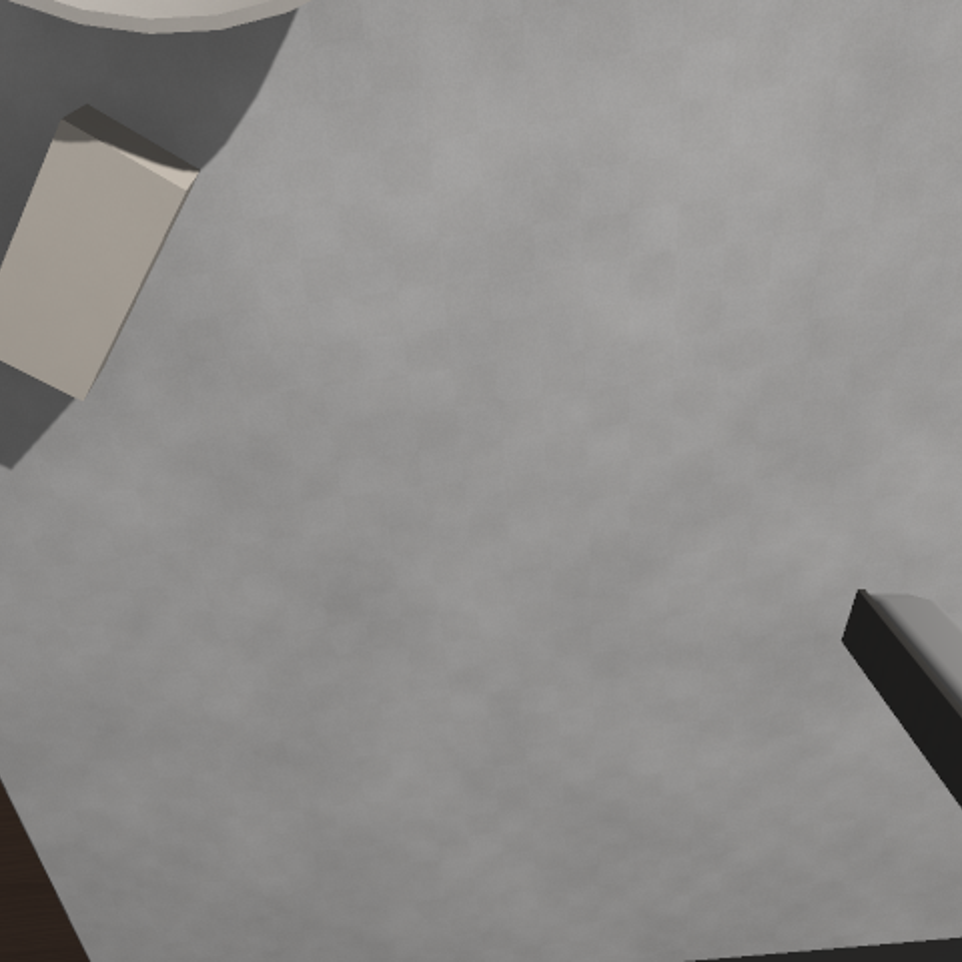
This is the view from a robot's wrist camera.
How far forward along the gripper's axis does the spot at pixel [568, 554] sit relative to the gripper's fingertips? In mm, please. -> 207 millimeters
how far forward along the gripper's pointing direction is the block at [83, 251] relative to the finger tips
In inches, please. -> 7.0 inches
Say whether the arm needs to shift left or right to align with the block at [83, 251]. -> Left
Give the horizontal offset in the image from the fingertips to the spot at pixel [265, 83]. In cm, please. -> 2.7 centimeters to the left
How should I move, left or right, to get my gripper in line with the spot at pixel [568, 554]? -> Right
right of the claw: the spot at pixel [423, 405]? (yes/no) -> Yes
